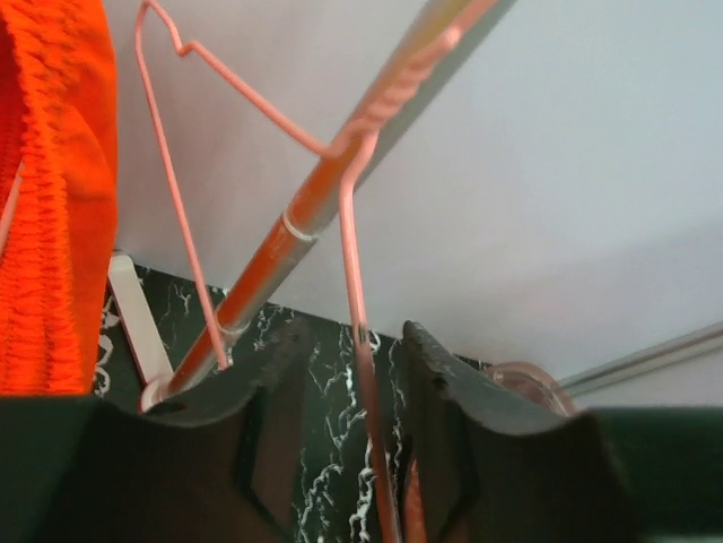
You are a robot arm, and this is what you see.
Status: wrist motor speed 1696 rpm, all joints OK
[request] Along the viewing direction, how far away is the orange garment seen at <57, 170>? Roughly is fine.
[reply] 6 in.
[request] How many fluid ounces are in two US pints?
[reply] 32 US fluid ounces
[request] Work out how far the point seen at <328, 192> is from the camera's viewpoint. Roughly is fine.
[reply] 7 in.
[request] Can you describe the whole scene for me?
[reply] A pinkish-orange wire hanger is on a shiny pole that slants across the view, and bright orange ribbed fabric hangs at the left. Two dark gripper fingers reach in from the bottom. Behind them are a plain pale wall and a dark floor with white veins.
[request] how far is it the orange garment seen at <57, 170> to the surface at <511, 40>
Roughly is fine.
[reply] 11 in.
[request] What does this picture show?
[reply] A gripper's dark fingers are around part of a pinkish-orange wire hanger that hangs on a metal pole, with a bright orange garment off to the left.
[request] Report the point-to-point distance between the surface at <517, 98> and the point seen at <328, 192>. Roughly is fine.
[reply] 9 in.
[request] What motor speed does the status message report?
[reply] 1696 rpm
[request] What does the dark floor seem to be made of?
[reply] Black marble with white veins, or something like it
